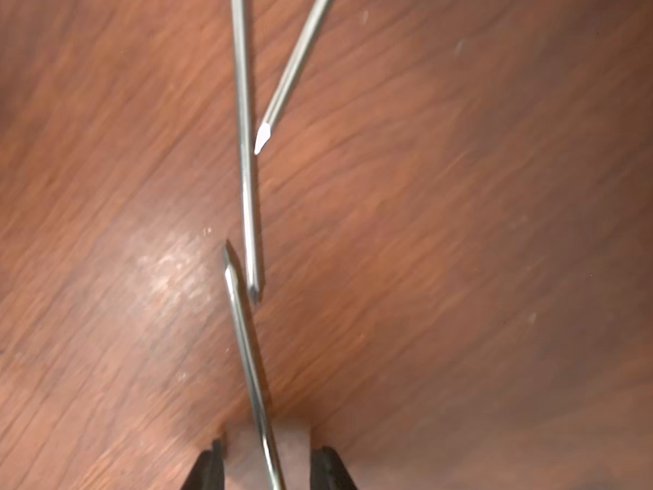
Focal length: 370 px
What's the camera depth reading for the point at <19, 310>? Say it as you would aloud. Eight centimetres.
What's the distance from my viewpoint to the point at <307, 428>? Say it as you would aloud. Nine centimetres.
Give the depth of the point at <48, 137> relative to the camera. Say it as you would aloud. Seven centimetres.
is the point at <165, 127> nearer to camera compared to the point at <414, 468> Yes.
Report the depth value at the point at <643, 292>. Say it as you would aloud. Nine centimetres.
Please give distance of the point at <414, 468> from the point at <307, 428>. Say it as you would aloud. Three centimetres.
